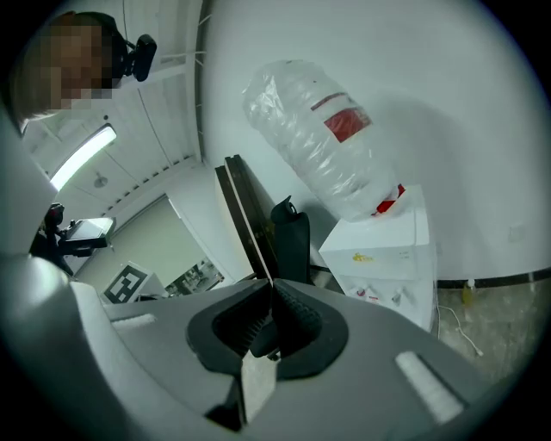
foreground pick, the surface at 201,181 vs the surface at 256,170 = surface at 256,170
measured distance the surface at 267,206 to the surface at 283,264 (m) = 0.71
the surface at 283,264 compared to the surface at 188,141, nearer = surface at 283,264
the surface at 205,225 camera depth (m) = 2.04
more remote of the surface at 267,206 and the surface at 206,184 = surface at 206,184
